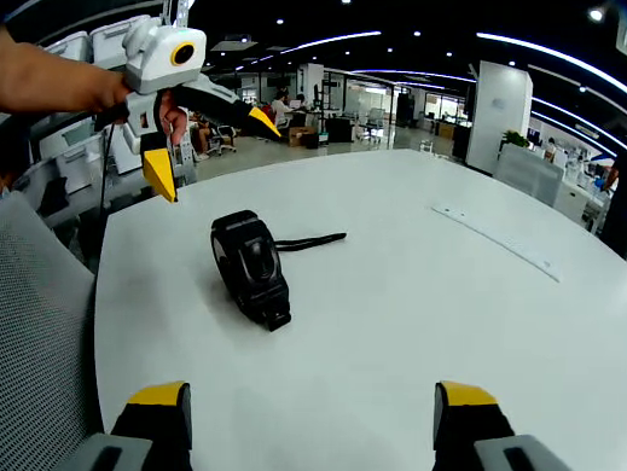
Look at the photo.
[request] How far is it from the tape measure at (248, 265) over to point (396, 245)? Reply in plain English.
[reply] Around 21.8 cm, point to point.
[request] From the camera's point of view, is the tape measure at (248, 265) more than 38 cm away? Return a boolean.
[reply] False
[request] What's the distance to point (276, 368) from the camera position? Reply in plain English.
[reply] Depth: 17.8 cm.
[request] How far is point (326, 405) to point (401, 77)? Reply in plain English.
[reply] I'd say 683.2 cm.
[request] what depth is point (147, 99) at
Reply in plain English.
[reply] Somewhere near 18.2 cm.
